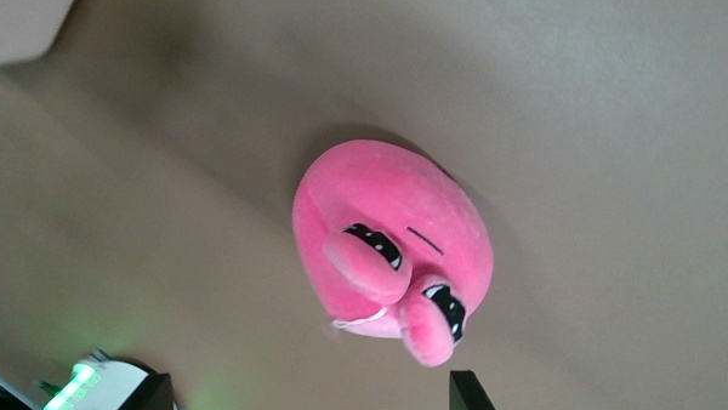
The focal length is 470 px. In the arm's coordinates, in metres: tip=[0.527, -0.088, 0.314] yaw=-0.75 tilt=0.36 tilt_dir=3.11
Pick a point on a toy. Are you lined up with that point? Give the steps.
Toy: pixel (394, 244)
Where the gripper would land: (400, 196)
Offset right in the picture ≈ 0.002 m
Offset up in the picture ≈ -0.023 m
Picture right, in the arm's axes = (cos(yaw), sin(yaw)) = (cos(-0.75), sin(-0.75)) = (0.732, -0.682)
Picture up, in the arm's axes = (-sin(yaw), cos(yaw)) = (0.682, 0.732)
Move = offset right × picture right + offset up × picture up = 0.002 × (0.732, -0.682) + (-0.023) × (0.682, 0.732) = (-0.014, -0.018) m
New position = tip + move = (0.527, -0.088) + (-0.014, -0.018) = (0.513, -0.106) m
Length of the move = √((-0.014)² + (-0.018)²) = 0.023 m
Lined up (within 0.02 m)? 0.023 ≥ 0.02, so no
